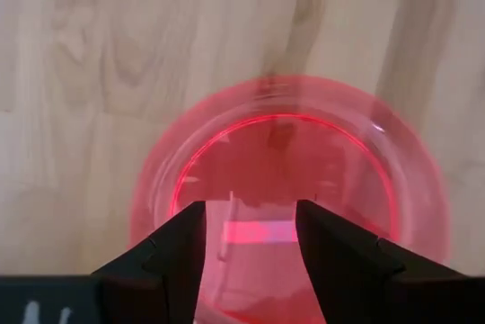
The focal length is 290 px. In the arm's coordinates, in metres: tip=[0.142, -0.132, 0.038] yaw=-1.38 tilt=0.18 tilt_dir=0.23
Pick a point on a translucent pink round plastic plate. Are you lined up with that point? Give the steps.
Translucent pink round plastic plate: at (293, 180)
Going straight down, the gripper lands at: (242, 185)
Error right in the picture: about 0.027 m
Error up in the picture: about 0.002 m
Picture right, in the arm's axes = (cos(yaw), sin(yaw)) = (cos(-1.38), sin(-1.38)) = (0.190, -0.982)
Picture up, in the arm's axes = (-sin(yaw), cos(yaw)) = (0.982, 0.190)
Move = error right * picture right + error up * picture up = 0.027 * (0.190, -0.982) + 0.002 * (0.982, 0.190) = (0.007, -0.026) m
Target = tip + move = (0.142, -0.132) + (0.007, -0.026) = (0.149, -0.158) m
Distance to move = sqrt(0.007^2 + (-0.026)^2) = 0.027 m
Lined up (within 0.02 m)? 0.027 >= 0.02, so no
